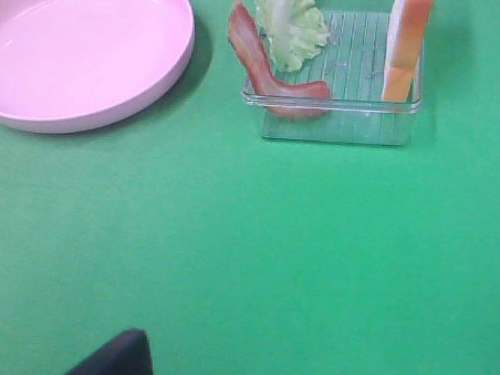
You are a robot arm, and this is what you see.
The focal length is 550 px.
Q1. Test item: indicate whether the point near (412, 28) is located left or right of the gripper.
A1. right

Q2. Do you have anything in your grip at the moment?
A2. No, I can't see anything being held in the gripper.

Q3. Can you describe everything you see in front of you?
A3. I see a bright green surface with a round pink plate or tray at the upper left. At the upper right is a clear ribbed container holding a reddish strip that looks like bacon, a leafy green piece like lettuce, and an upright orange-and-white piece. A dark shape pokes in at the bottom left edge.

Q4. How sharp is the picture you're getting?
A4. Fairly soft, slightly blurry

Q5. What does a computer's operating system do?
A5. It manages the computer's hardware and lets other programs run on it.

